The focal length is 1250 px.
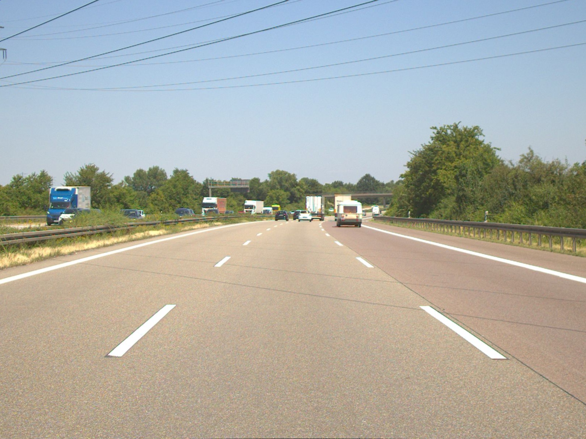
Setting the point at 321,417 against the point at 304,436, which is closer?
the point at 304,436

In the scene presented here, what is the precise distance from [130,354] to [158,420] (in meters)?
3.91

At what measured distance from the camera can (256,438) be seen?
837 centimetres

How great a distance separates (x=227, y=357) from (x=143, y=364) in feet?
3.06

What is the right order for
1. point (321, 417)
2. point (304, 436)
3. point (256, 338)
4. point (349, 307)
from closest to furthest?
point (304, 436)
point (321, 417)
point (256, 338)
point (349, 307)

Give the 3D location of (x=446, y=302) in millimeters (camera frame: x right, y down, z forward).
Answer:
(2387, 1292, 19544)

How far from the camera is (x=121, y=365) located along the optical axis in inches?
467

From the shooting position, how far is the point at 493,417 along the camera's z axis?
9023 millimetres

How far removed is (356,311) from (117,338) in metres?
4.84

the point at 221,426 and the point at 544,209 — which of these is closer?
the point at 221,426

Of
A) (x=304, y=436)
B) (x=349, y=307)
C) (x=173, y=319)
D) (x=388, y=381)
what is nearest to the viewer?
(x=304, y=436)

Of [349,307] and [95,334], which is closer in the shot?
[95,334]

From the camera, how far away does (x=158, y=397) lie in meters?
9.90

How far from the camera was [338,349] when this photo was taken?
13184mm

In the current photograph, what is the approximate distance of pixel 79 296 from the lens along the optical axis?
20.9 metres

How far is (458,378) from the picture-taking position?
1104cm

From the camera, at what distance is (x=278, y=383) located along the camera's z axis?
1073 cm

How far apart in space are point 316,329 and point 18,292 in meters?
7.91

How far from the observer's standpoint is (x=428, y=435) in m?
8.32

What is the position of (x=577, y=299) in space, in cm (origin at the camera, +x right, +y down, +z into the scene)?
(457, 128, 2015)

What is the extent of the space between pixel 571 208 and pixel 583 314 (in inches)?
1811

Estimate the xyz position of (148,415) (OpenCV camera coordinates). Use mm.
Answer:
(-1042, 1411, 9082)

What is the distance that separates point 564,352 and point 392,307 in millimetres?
5935
